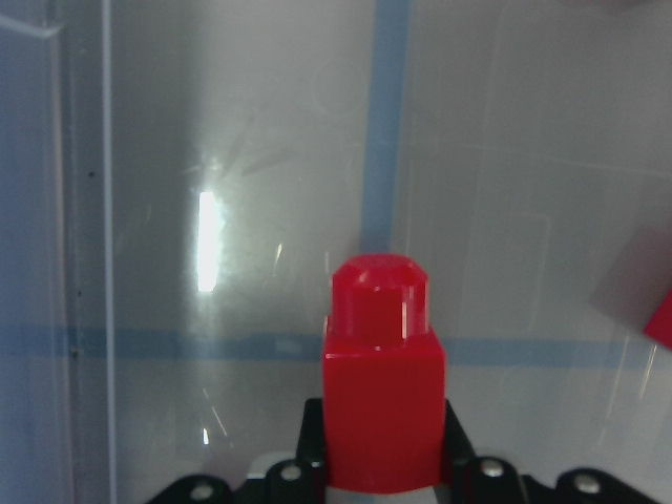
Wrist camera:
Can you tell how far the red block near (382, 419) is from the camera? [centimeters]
13.2 centimeters.

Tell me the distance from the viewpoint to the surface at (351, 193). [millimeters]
166 millimeters.

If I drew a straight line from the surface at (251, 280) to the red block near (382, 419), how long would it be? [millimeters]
69 millimeters.

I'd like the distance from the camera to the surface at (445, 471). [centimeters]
12.9 centimeters.

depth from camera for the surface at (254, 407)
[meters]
0.187 meters.

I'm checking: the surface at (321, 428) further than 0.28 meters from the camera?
No.

